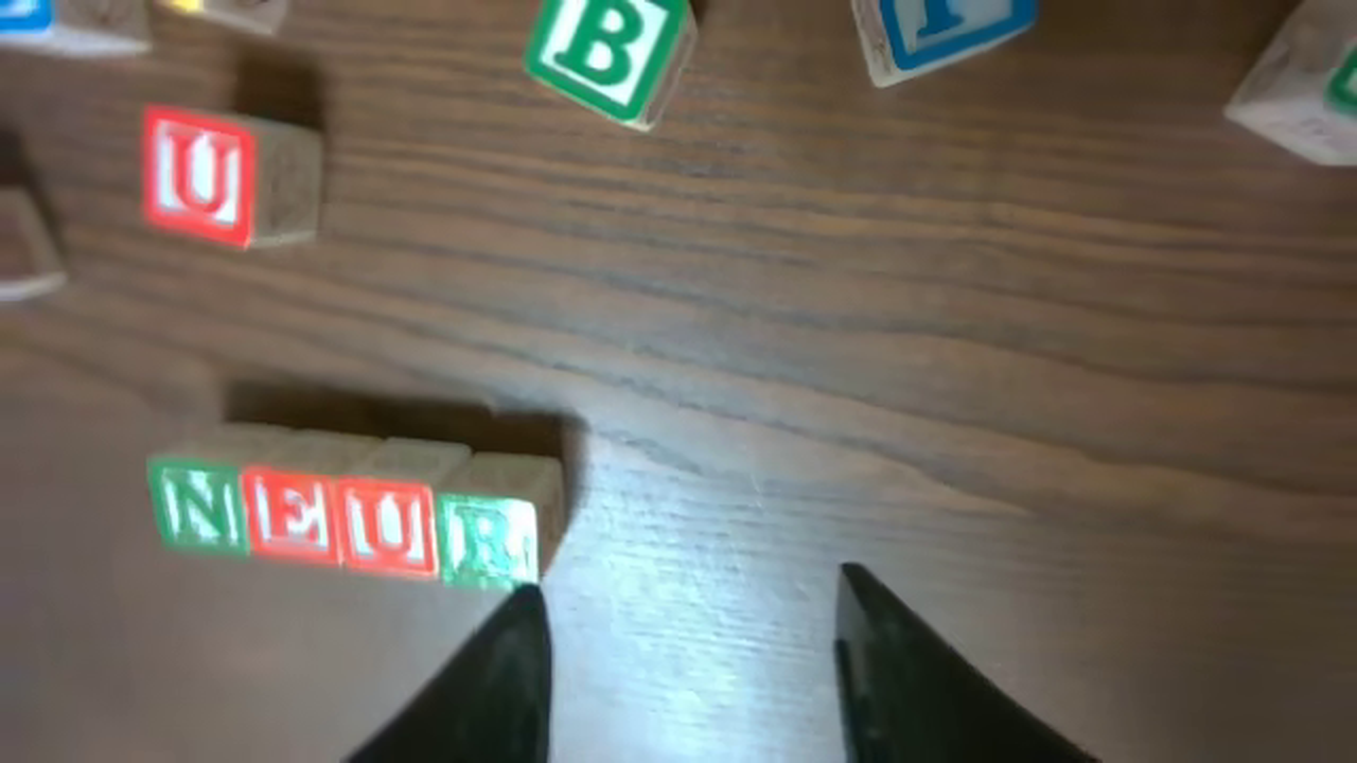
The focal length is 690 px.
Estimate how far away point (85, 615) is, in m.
0.267
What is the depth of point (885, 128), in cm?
18.1
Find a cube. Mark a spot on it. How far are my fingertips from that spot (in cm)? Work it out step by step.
Where the fingertips would meet: pixel (670, 630), depth: about 9.5 cm
Cube: pixel (234, 166), depth: about 17.5 cm
Forward = object depth - fingertip depth = 17.5 - 9.5 = 8.0 cm
Right of the fingertips: about -11.2 cm
Down from the fingertips: about -8.9 cm
Distance = sqrt(forward^2 + right^2 + down^2) = sqrt(8.0^2 + (-11.2)^2 + (-8.9)^2) = 16.4 cm
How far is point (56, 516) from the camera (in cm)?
25.4
